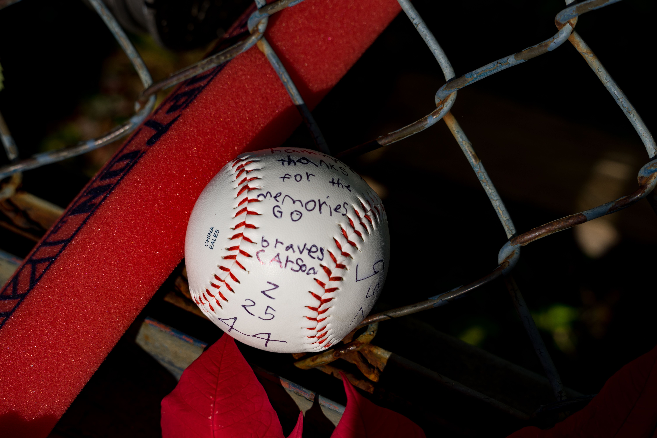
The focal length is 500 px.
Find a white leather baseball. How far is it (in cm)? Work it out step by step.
Position in the image: (287, 250)
Edge pixels: (242, 341), (332, 157)
Apparent size = √((332 - 242)² + (341 - 157)²) = 205 px
Physical size ≈ 7.4 cm
Distance from the camera = focal length · physical size / apparent size = 500 · 7.4 / 205 = 18.0 cm
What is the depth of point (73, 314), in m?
0.20
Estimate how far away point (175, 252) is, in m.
0.21
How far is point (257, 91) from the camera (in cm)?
22.1
